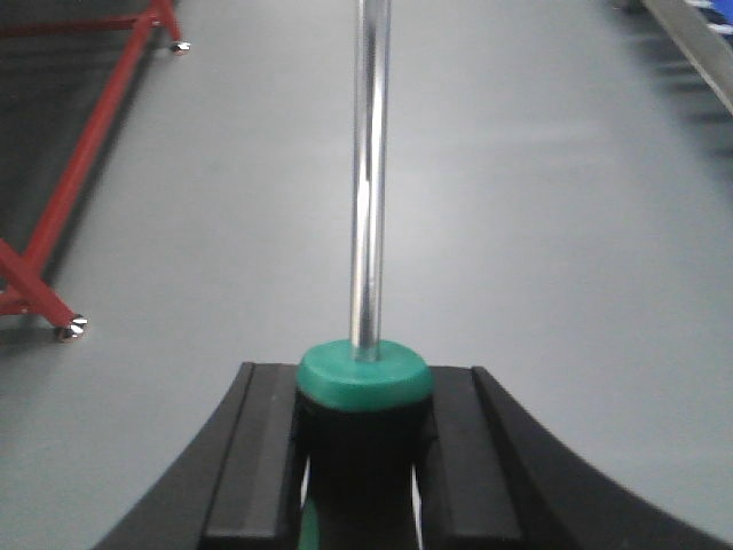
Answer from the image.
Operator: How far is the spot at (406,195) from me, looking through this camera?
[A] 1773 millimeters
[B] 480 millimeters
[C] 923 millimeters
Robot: [A]
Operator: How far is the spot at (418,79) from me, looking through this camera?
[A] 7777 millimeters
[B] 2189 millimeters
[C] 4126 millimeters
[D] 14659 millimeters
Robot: [B]
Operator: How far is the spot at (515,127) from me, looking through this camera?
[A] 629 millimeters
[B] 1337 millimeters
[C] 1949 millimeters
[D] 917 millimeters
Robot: [C]
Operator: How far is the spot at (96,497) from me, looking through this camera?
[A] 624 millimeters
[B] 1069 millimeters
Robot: [B]
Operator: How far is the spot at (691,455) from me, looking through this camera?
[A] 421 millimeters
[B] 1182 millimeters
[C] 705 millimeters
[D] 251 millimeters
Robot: [B]
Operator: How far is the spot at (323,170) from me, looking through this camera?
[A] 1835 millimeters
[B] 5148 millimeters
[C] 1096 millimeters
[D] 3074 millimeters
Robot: [A]
